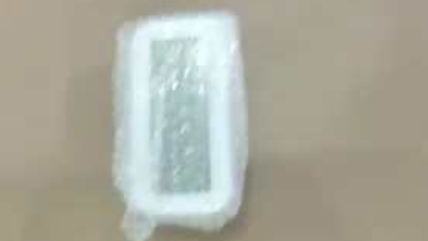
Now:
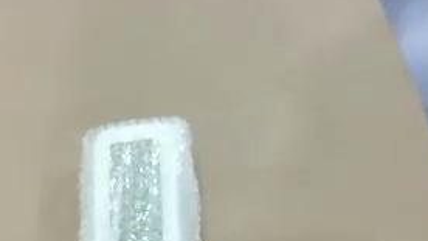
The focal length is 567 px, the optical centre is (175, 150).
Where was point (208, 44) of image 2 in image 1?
out of view
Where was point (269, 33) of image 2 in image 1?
out of view
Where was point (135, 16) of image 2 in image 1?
out of view
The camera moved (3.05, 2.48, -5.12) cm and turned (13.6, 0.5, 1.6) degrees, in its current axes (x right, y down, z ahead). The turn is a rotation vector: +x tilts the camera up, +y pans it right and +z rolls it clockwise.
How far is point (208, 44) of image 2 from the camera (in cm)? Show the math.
Match in image 1: out of view, so can't triangulate
Estimated depth ≈ 58.5 cm
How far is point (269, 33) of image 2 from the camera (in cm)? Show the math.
Match in image 1: out of view, so can't triangulate
Estimated depth ≈ 58.6 cm
